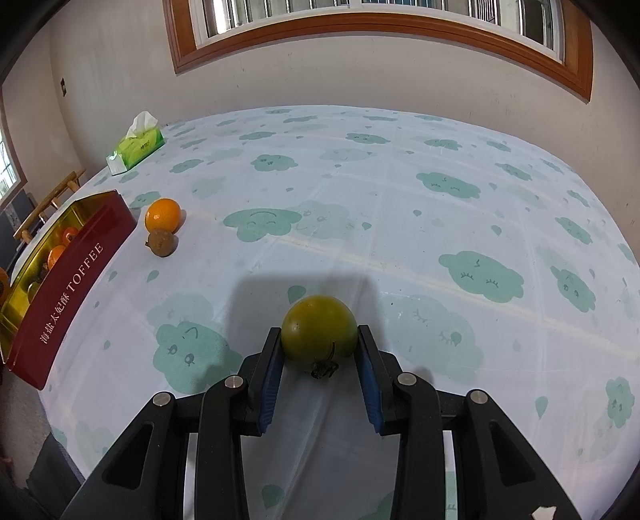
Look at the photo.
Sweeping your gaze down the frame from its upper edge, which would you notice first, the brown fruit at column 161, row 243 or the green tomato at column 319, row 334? the brown fruit
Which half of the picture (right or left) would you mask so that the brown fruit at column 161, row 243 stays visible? right
